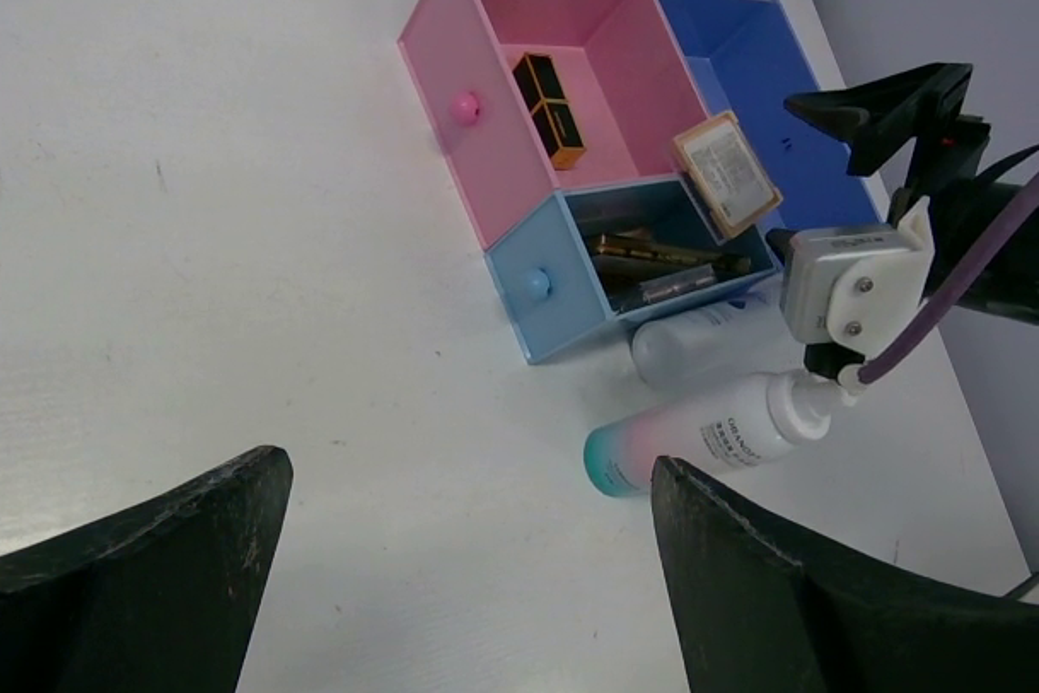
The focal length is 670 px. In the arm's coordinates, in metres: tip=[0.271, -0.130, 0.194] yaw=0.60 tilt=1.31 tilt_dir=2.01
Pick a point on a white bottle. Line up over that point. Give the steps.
White bottle: at (744, 424)
Where the gripper would land: (264, 561)
Gap right in the image ≈ 0.180 m
Gap up in the image ≈ 0.063 m
Image right, in the arm's axes = (cos(yaw), sin(yaw)) = (cos(0.60), sin(0.60)) = (0.825, 0.565)
Image up, in the arm's axes = (-sin(yaw), cos(yaw)) = (-0.565, 0.825)
Move = gap right × image right + gap up × image up = 0.180 × (0.825, 0.565) + 0.063 × (-0.565, 0.825) = (0.113, 0.154) m
Target = tip + move = (0.271, -0.130) + (0.113, 0.154) = (0.384, 0.024) m
Distance to move = √(0.113² + 0.154²) = 0.191 m
Lined up to begin with (within 0.02 m)? 0.191 ≥ 0.02, so no
